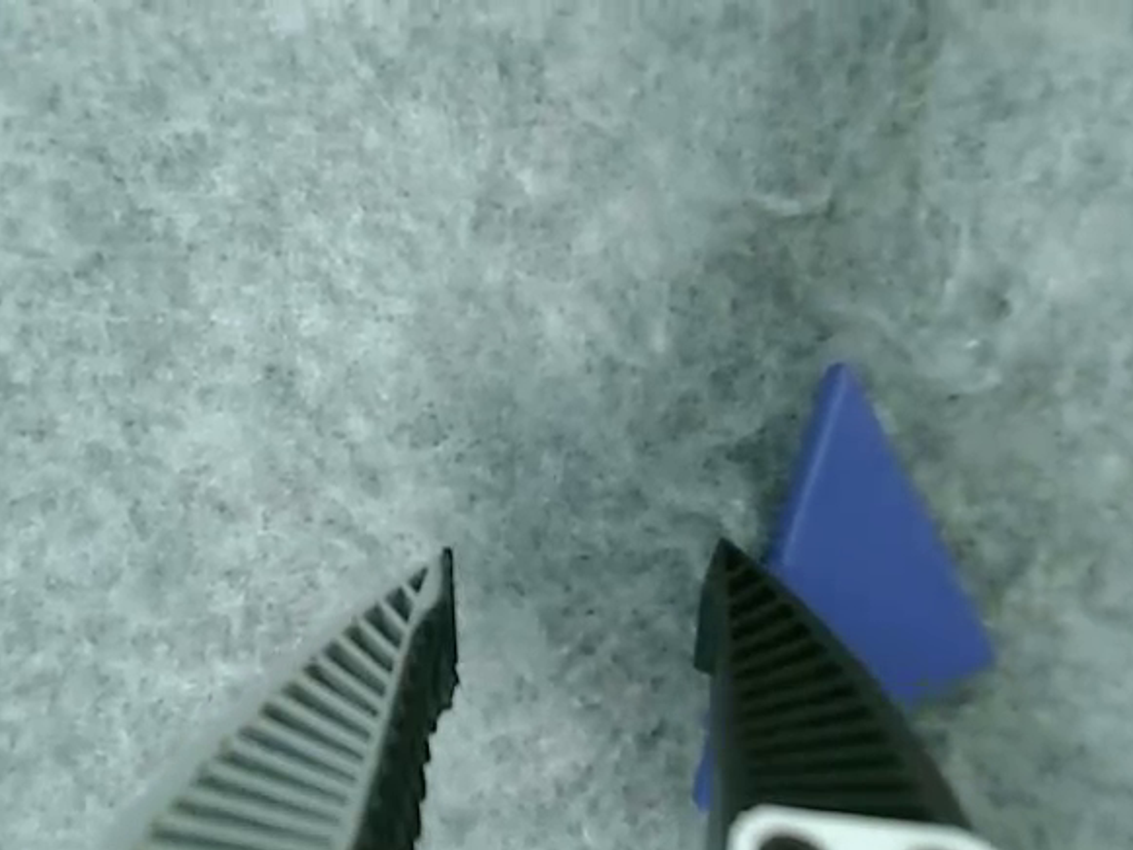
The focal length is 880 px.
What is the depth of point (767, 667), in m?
0.10
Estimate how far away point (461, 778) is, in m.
0.14
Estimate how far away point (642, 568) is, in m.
0.14
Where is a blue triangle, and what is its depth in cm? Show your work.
Pixel: (859, 550)
Edge pixels: (802, 453), (932, 695)
Apparent span = √((932 − 802)² + (695 − 453)²) = 275 px
Real span ≈ 3.9 cm
Depth = focal length × real span / apparent span = 880 × 3.9 / 275 = 12.5 cm
